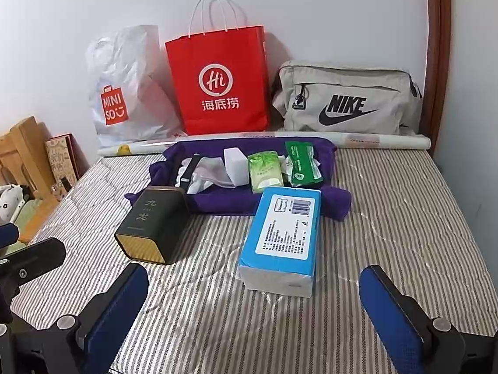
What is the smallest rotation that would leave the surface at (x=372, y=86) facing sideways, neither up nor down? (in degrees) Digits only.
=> 39
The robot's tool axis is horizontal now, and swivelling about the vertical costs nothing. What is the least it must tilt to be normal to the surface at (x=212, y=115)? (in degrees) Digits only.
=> 0
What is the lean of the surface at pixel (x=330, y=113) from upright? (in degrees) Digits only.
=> 19
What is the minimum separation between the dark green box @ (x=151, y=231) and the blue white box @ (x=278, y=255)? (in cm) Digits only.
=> 12
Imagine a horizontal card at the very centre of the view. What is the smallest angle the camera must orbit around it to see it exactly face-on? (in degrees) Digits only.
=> 53
